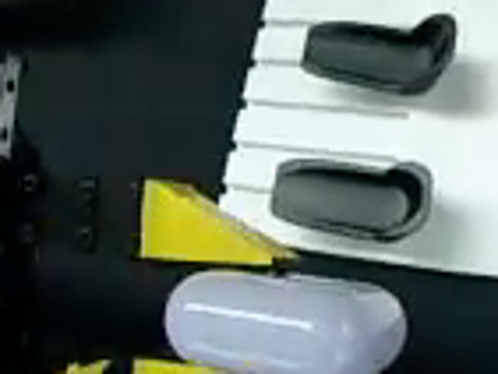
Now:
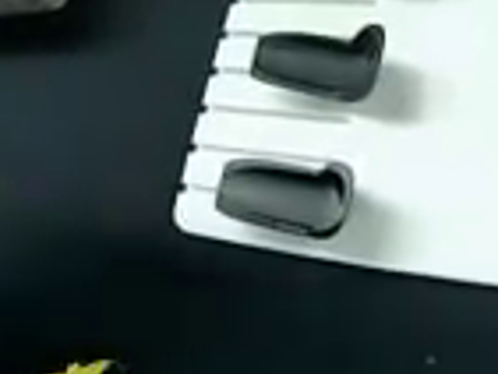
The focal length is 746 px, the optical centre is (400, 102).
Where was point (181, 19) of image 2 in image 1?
[210, 8]
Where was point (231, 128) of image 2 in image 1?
[280, 125]
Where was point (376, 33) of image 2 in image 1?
[443, 23]
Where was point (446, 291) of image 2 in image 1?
out of view
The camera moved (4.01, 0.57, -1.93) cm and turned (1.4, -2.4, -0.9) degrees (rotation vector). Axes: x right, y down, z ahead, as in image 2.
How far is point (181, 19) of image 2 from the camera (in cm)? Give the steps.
Same point in image 1: (210, 8)
Lens distortion: too large to triangulate
Depth by eye ≈ 39.6 cm
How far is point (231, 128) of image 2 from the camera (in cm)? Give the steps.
Same point in image 1: (280, 125)
Lens distortion: small
With the camera's turn undone = (280, 125) rotated by (-1.4, 2.4, 0.9) degrees = (311, 141)
Shift in x = 311 − 231 = 80 px
Pixels from centre = 311 − 400 = -89 px
Depth = (focal length × move right − pixels from centre × move ahead) / shift = (746 × 4.01 − (-89) × (-1.93)) / 80 = (2991.46 − 171.77) / 80 = 2819.69 / 80 = 35.2 cm
